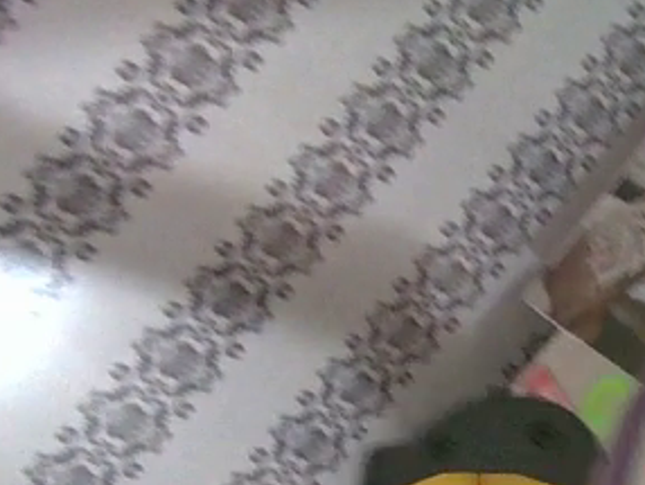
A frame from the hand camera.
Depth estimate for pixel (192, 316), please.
692 mm.
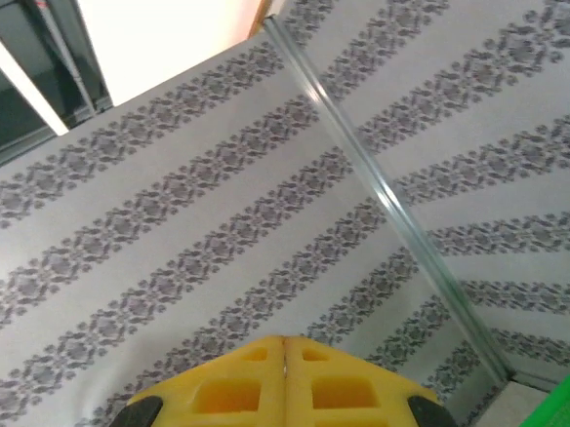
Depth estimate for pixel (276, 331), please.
756 mm.
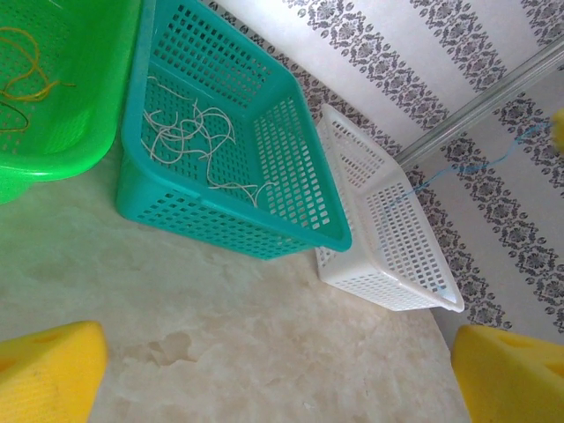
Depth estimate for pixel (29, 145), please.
291 mm.
